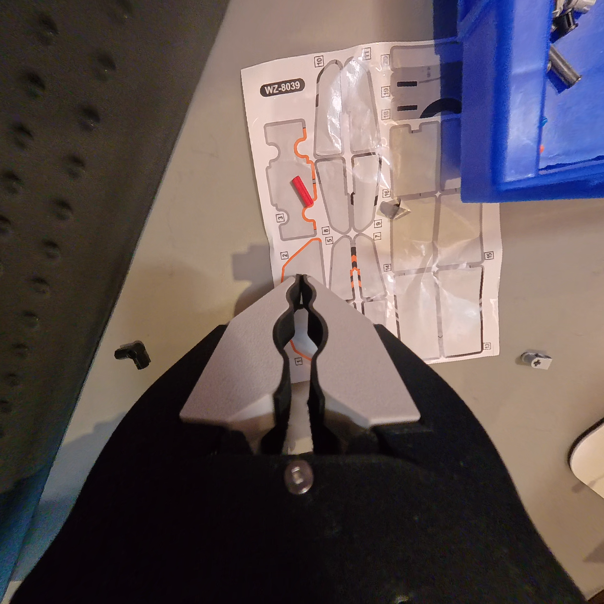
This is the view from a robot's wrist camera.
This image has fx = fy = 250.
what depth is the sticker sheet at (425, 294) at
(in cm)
The camera sees the sticker sheet at (425, 294) at a depth of 15.8 cm.
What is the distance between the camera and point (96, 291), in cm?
From the viewpoint of this photo, point (96, 291) is 14.2 cm away.
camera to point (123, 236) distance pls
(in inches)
Seen from the camera, point (123, 236) lies at a depth of 5.3 in.
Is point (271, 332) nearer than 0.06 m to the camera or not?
Nope
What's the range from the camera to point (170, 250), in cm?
Looking through the camera, point (170, 250) is about 14.9 cm away.
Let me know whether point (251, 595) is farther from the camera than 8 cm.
Nope
